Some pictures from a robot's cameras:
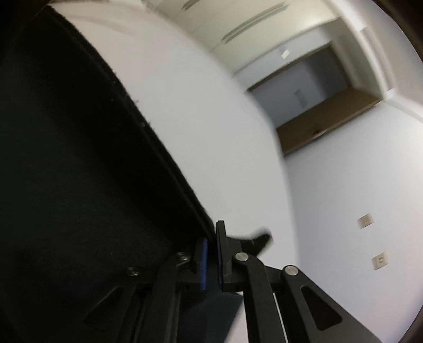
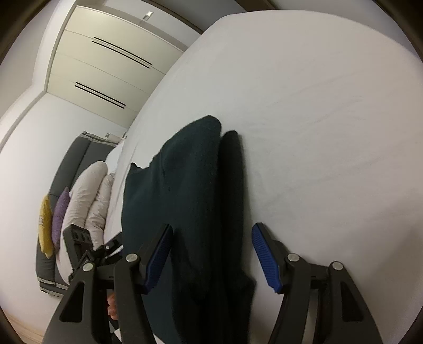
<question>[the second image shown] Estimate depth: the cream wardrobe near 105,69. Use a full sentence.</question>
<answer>The camera's distance to the cream wardrobe near 105,69 comes out to 4.8 feet.</answer>
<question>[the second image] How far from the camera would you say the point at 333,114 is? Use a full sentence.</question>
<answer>The distance from the camera to the point at 333,114 is 0.3 feet.</answer>
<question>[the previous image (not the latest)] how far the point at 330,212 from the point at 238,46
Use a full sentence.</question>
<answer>From the point at 330,212 to the point at 238,46 it is 7.9 feet.</answer>
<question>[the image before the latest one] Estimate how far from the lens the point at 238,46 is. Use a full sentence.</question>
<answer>Looking through the camera, the point at 238,46 is about 5.7 feet away.</answer>
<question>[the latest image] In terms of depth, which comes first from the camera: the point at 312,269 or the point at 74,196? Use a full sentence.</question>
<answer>Depth-wise, of the point at 312,269 and the point at 74,196, the nearer is the point at 312,269.</answer>
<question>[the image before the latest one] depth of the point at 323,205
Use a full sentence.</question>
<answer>Looking through the camera, the point at 323,205 is about 4.1 feet away.</answer>
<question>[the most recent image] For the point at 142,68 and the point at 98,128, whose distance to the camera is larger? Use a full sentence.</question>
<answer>Of the point at 142,68 and the point at 98,128, the more remote from the camera is the point at 98,128.</answer>
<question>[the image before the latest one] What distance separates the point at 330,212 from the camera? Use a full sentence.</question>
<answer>The camera is separated from the point at 330,212 by 3.8 feet.</answer>
